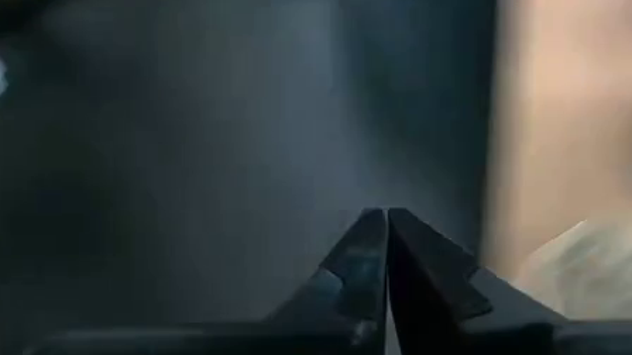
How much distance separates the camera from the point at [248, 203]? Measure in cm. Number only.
39.9
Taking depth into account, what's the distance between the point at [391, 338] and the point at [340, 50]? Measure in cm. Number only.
24.6
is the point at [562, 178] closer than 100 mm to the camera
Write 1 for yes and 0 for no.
0
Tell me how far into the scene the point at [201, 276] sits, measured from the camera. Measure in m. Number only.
0.396
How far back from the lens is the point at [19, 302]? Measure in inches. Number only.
17.3
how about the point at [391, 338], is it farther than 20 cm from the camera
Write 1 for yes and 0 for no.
1
